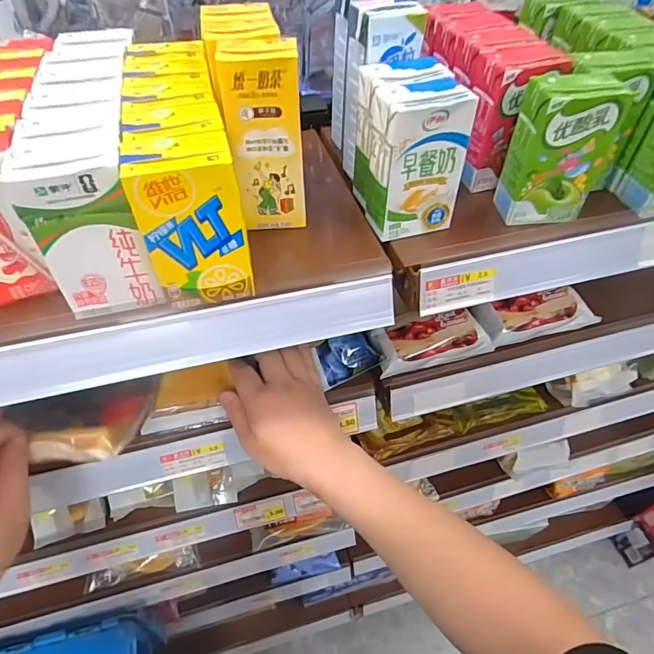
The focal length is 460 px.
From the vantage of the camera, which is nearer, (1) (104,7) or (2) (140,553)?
(1) (104,7)

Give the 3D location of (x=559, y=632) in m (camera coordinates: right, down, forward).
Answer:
(0.177, 0.233, 0.330)

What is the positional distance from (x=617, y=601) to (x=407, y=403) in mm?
1431

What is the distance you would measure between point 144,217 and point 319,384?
0.824 ft

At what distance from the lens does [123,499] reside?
0.594 meters

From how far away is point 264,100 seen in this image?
0.341m

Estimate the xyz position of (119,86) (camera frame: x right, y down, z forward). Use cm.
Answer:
(-15.2, -17.4, 35.4)

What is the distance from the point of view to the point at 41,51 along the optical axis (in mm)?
407

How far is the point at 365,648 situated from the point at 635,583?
909 millimetres

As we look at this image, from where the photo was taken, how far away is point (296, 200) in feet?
1.300

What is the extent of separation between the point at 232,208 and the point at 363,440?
0.435 metres

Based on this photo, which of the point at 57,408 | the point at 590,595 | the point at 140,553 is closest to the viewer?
the point at 57,408

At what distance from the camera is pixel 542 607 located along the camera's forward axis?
0.339m

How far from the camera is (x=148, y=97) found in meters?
0.339

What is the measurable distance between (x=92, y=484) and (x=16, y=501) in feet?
0.362

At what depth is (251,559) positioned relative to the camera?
2.549 ft

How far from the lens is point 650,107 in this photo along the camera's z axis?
15.99 inches

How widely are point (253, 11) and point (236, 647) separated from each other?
1518 mm

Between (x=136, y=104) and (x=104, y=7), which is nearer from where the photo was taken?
(x=136, y=104)

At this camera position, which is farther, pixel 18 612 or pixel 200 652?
pixel 200 652

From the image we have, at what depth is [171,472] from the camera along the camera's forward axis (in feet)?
1.529

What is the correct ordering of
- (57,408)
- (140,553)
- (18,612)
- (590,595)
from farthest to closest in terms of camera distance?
(590,595) > (18,612) > (140,553) > (57,408)

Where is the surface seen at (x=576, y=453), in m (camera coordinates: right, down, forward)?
(0.500, 0.256, 0.898)
